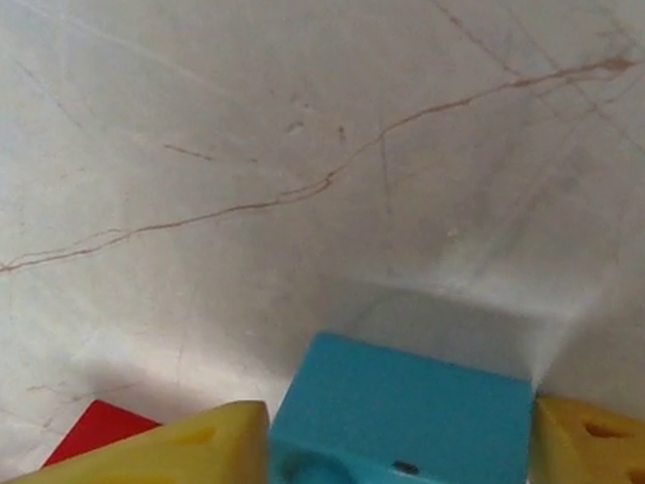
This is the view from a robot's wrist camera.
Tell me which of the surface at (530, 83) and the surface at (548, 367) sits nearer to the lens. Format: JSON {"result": "surface at (530, 83)"}
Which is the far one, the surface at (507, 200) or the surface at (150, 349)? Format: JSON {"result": "surface at (150, 349)"}
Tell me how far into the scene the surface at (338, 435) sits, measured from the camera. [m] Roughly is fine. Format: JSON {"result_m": 0.08}
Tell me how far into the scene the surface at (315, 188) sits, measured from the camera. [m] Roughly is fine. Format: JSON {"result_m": 0.08}
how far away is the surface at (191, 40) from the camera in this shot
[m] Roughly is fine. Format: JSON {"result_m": 0.08}
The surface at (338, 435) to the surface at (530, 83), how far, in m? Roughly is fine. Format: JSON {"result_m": 0.05}
